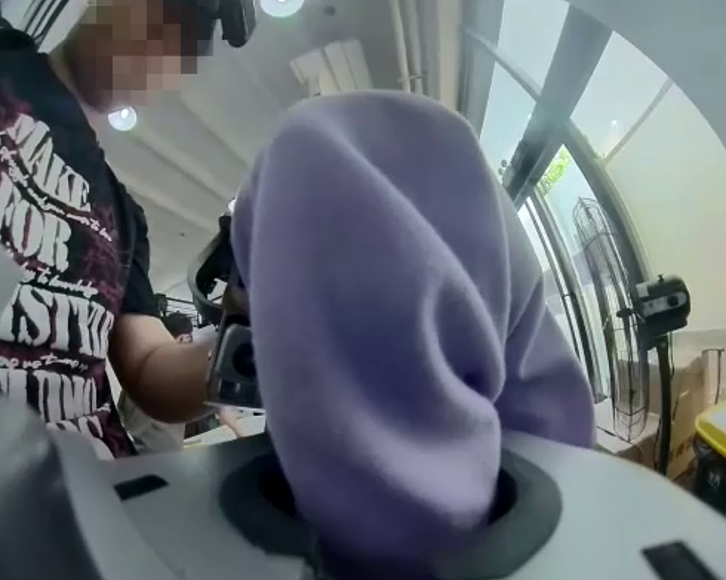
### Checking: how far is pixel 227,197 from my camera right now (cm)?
546.6 cm

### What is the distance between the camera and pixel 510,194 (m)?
2.231 m

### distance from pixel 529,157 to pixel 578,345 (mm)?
1908 mm

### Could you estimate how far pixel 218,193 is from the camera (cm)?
523.1 cm

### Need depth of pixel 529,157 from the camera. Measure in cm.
165.3 cm

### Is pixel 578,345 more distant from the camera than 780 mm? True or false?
true

